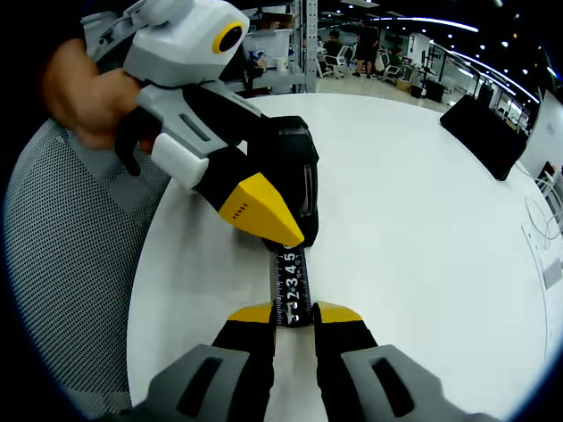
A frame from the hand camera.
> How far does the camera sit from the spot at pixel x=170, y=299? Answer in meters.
0.127
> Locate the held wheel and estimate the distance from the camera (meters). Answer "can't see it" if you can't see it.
can't see it
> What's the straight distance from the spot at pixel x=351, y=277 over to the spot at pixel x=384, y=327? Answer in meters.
0.048
